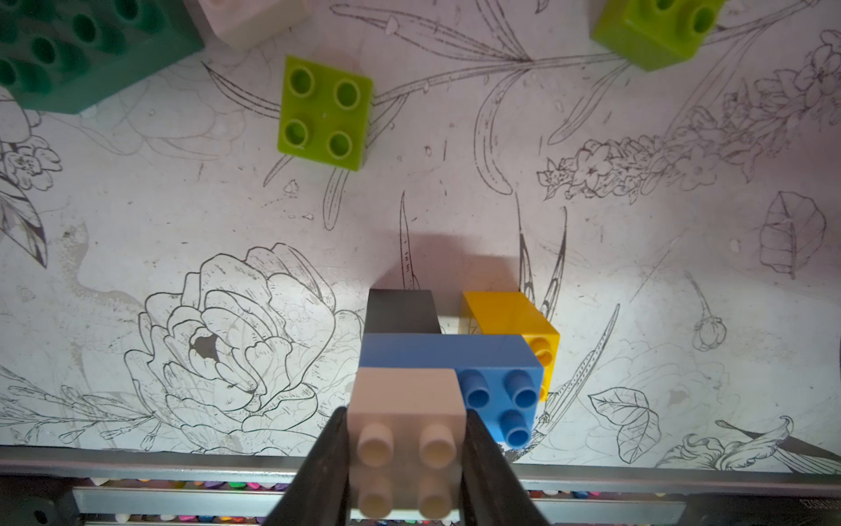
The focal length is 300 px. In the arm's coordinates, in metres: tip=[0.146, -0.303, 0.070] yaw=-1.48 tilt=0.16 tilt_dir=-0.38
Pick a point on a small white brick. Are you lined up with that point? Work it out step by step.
Small white brick: at (407, 415)
Spot straight below the gripper: (407, 425)
Gap right in the picture ~ -0.001 m
Gap up in the picture ~ 0.018 m
Picture right, in the arm's axes = (cos(yaw), sin(yaw)) = (cos(-1.48), sin(-1.48)) = (0.091, -0.996)
Picture up, in the arm's axes = (-sin(yaw), cos(yaw)) = (0.996, 0.091)
Move = gap right * picture right + gap up * picture up = -0.001 * (0.091, -0.996) + 0.018 * (0.996, 0.091) = (0.018, 0.003) m
Target = tip + move = (0.146, -0.303) + (0.018, 0.003) = (0.164, -0.300) m
Distance to move = sqrt(0.018**2 + 0.003**2) = 0.018 m
Lined up (within 0.02 m)? 0.018 < 0.02, so yes
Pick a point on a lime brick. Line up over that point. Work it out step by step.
Lime brick: at (325, 101)
Spot straight below the gripper: (407, 425)
Gap right in the picture ~ -0.027 m
Gap up in the picture ~ 0.095 m
Picture right, in the arm's axes = (cos(yaw), sin(yaw)) = (cos(-1.48), sin(-1.48)) = (0.091, -0.996)
Picture up, in the arm's axes = (-sin(yaw), cos(yaw)) = (0.996, 0.091)
Move = gap right * picture right + gap up * picture up = -0.027 * (0.091, -0.996) + 0.095 * (0.996, 0.091) = (0.092, 0.036) m
Target = tip + move = (0.146, -0.303) + (0.092, 0.036) = (0.238, -0.267) m
Distance to move = sqrt(0.092**2 + 0.036**2) = 0.099 m
Lined up to begin with (within 0.02 m)? 0.099 >= 0.02, so no
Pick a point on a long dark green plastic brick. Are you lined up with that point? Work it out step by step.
Long dark green plastic brick: at (77, 48)
Spot straight below the gripper: (407, 425)
Gap right in the picture ~ -0.109 m
Gap up in the picture ~ 0.110 m
Picture right, in the arm's axes = (cos(yaw), sin(yaw)) = (cos(-1.48), sin(-1.48)) = (0.091, -0.996)
Picture up, in the arm's axes = (-sin(yaw), cos(yaw)) = (0.996, 0.091)
Move = gap right * picture right + gap up * picture up = -0.109 * (0.091, -0.996) + 0.110 * (0.996, 0.091) = (0.100, 0.119) m
Target = tip + move = (0.146, -0.303) + (0.100, 0.119) = (0.246, -0.184) m
Distance to move = sqrt(0.100**2 + 0.119**2) = 0.155 m
Lined up (within 0.02 m)? 0.155 >= 0.02, so no
